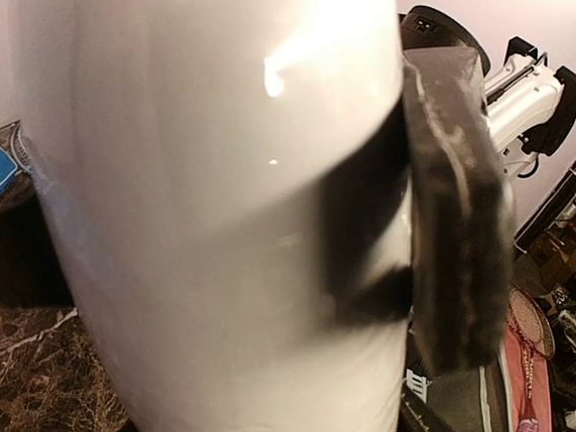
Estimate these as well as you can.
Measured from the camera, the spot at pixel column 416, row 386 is 44.0 cm away.
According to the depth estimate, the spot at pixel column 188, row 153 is 4.1 cm from the camera.
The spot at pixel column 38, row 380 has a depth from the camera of 24.4 cm.
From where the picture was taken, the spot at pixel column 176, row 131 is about 4.0 cm away.
